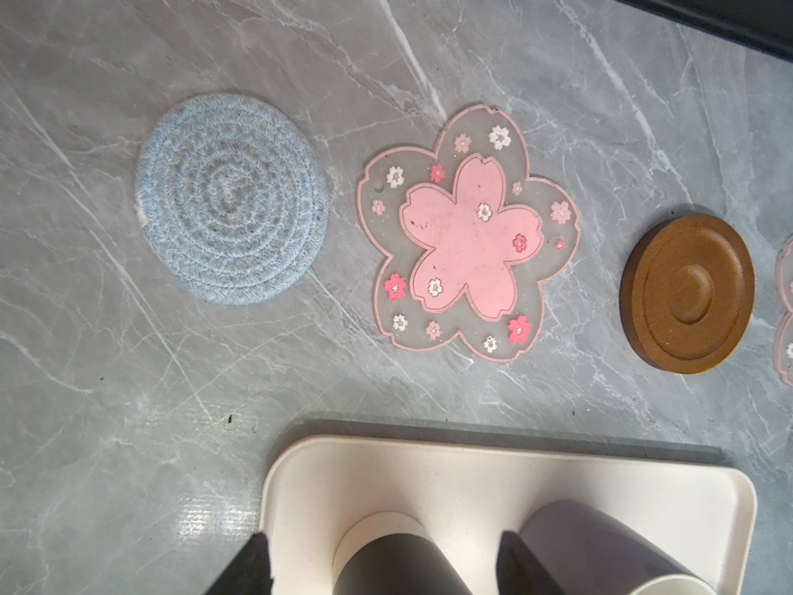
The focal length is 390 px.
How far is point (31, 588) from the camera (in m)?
0.22
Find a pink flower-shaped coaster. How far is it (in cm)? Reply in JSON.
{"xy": [473, 229], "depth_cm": 25.6}
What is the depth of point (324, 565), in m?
0.25
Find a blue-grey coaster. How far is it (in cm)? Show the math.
Position in the image: (231, 175)
Edges: (163, 260), (301, 132)
Size in the image = sqrt((301 - 163)**2 + (260 - 132)**2) = 188 px
Real size ~ 10.3 cm
Depth = focal length * real size / size in the image = 390 * 10.3 / 188 = 21.4 cm
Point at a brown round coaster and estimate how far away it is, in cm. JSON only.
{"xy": [689, 284], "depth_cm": 29.1}
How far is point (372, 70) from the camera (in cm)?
23.5
